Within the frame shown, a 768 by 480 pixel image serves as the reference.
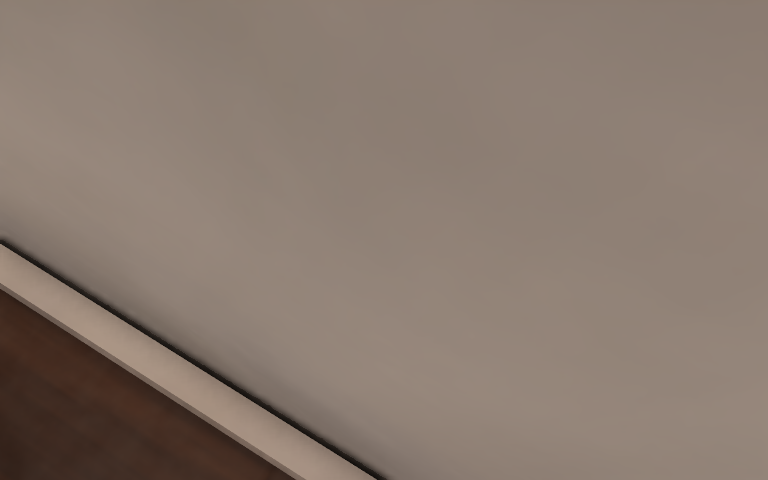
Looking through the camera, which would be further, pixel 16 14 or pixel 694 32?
pixel 16 14

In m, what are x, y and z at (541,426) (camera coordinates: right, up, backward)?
(0.097, -0.115, -0.299)

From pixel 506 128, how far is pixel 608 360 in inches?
4.84

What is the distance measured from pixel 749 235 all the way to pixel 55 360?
0.996m

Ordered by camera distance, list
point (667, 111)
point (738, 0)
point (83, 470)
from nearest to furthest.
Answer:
point (738, 0) → point (667, 111) → point (83, 470)

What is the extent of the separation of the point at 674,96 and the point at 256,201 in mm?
203

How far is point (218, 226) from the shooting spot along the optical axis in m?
0.316

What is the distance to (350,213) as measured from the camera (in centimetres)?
22.5

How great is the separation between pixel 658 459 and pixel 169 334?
2.159 feet

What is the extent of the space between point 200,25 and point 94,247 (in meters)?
0.448

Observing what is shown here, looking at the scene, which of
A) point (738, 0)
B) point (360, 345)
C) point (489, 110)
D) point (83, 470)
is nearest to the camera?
point (738, 0)

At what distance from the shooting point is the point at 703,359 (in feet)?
0.591

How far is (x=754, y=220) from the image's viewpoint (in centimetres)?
12.9

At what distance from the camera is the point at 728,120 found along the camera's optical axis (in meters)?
0.114

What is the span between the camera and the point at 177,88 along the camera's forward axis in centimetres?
21.9

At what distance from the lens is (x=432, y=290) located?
24.1 centimetres

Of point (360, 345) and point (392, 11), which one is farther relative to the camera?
point (360, 345)

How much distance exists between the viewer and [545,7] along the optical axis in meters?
0.115

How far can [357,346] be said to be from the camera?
356mm

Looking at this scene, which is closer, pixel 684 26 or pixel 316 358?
pixel 684 26

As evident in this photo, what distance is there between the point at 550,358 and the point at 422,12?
171mm

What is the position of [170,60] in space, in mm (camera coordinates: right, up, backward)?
(-90, 76, -206)

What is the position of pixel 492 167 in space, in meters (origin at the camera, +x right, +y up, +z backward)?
(0.036, 0.024, -0.161)
